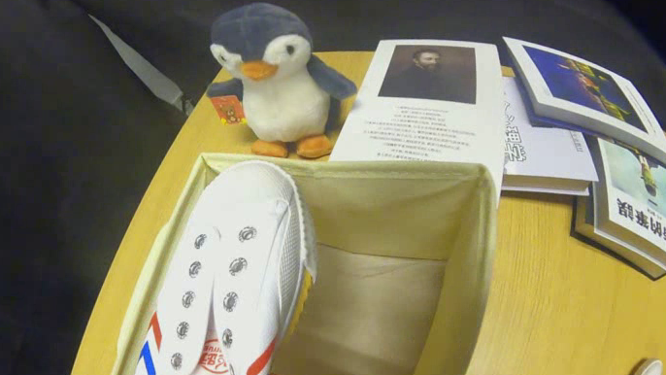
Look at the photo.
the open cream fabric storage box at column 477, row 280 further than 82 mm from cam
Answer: yes
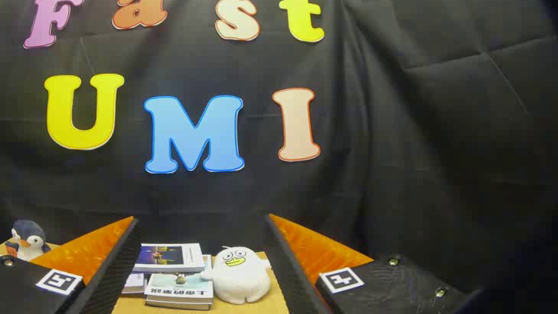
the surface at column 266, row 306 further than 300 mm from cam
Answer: yes
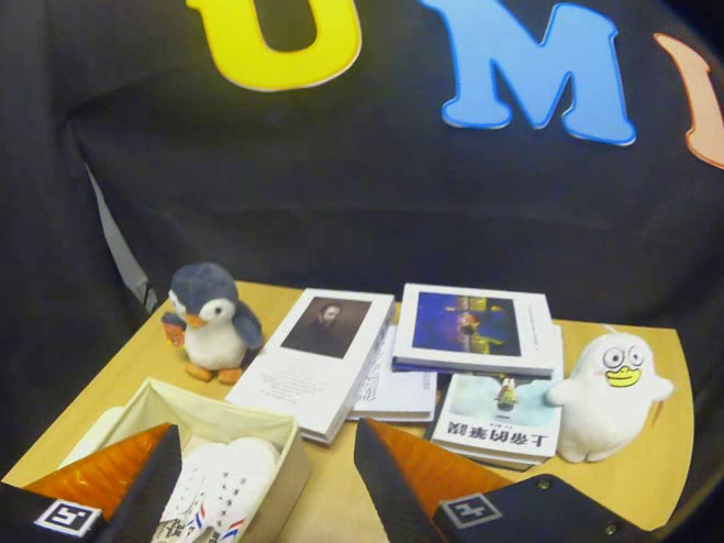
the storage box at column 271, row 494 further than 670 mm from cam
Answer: no
